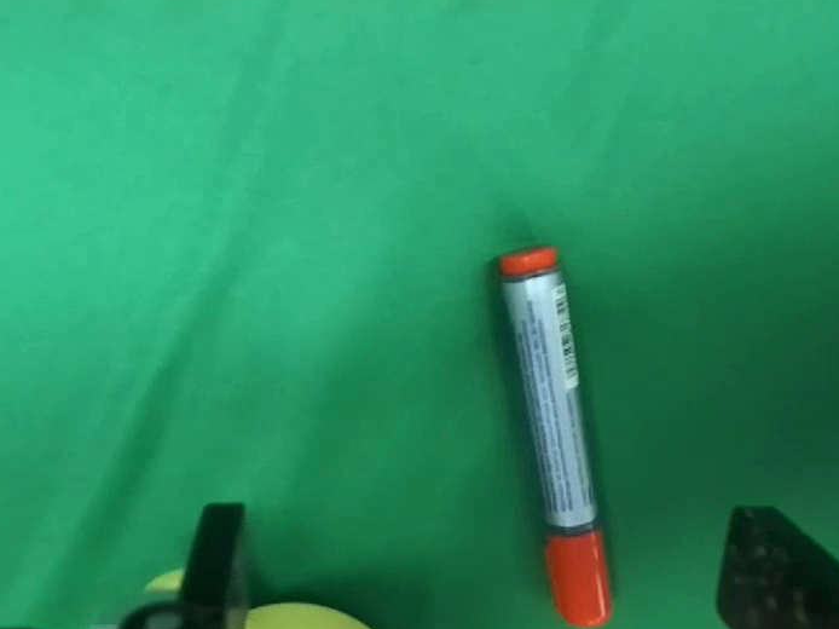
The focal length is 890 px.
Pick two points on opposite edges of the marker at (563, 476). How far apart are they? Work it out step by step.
True size ≈ 12.8 cm
Endpoints: (528, 251), (587, 628)
Size in pixels = √((587 − 528)² + (628 − 251)²) = 382 px
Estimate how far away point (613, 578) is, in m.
0.309
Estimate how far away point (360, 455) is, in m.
0.295
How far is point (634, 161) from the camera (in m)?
0.271
